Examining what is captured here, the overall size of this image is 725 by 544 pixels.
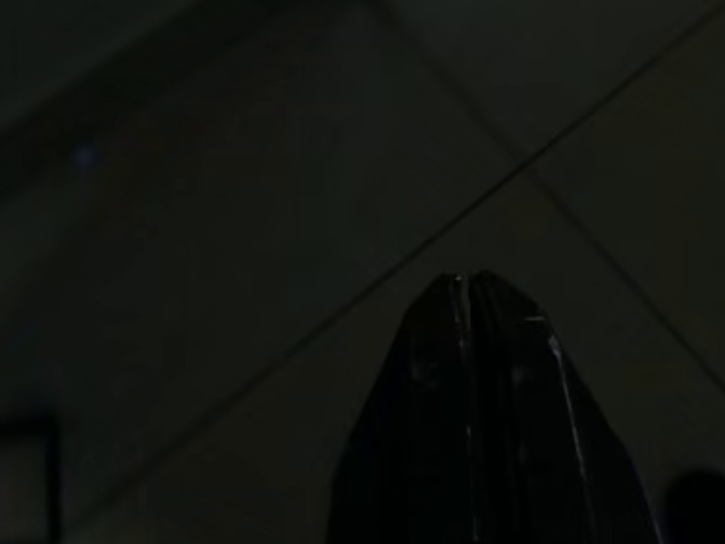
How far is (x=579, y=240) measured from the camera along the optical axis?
723 millimetres

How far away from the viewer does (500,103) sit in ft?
2.49

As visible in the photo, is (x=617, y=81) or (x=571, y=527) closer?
(x=571, y=527)

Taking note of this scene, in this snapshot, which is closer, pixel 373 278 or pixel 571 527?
pixel 571 527

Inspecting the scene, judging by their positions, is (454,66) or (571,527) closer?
(571,527)

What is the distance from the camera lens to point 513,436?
0.248 ft

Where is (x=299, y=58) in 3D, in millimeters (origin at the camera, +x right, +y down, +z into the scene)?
(-63, -218, 781)

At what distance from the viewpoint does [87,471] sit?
678mm

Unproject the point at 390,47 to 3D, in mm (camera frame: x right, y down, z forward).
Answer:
(29, -230, 777)

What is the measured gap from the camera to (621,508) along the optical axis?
71 mm

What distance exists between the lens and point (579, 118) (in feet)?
2.48

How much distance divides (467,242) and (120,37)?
35.7 cm

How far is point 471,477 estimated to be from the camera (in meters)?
0.07

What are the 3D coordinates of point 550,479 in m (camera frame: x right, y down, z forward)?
(0.017, 0.019, 0.072)

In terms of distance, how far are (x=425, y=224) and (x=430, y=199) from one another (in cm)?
2.6

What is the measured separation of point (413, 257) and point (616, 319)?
0.20 metres

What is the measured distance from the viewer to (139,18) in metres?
0.65

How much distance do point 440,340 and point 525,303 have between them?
0.043 ft

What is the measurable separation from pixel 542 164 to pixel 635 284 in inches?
5.66

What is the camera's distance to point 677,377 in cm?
68.9

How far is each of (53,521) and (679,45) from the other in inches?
29.42
